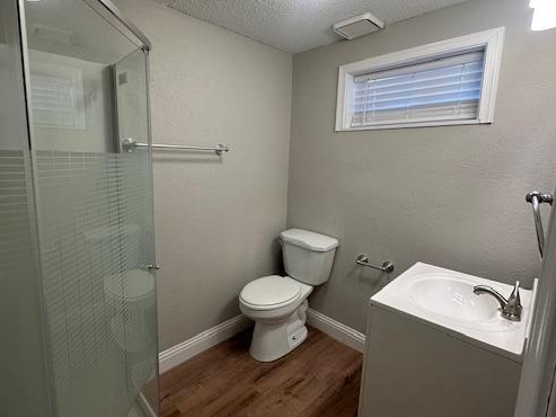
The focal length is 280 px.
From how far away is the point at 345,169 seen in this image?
6.54 feet

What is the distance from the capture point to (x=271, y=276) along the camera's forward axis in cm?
210

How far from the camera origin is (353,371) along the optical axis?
6.24 ft

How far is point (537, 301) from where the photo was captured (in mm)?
564

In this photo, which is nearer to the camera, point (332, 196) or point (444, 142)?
point (444, 142)

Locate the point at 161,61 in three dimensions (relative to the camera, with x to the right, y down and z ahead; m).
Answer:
(-0.65, -0.81, 1.46)

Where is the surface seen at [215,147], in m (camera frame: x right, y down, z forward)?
(-0.41, -0.40, 1.77)

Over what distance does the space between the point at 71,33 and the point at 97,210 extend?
2.07ft

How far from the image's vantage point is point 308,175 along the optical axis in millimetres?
2193

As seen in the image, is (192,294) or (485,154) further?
(192,294)

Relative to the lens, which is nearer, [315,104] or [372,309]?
[372,309]

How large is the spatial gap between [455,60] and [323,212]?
3.81 feet

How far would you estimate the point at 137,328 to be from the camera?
127 cm

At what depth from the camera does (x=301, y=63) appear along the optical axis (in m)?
2.12

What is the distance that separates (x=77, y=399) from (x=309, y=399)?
121 centimetres

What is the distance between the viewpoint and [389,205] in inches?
73.0

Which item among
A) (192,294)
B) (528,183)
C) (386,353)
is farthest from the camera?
(192,294)

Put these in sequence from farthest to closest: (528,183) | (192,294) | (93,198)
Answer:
(192,294) → (528,183) → (93,198)

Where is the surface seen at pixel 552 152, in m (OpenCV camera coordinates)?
(1.17, -0.25, 1.38)

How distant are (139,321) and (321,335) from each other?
141 centimetres

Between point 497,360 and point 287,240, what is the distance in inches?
51.9

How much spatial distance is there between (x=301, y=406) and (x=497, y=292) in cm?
110

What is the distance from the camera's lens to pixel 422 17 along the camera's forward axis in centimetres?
162
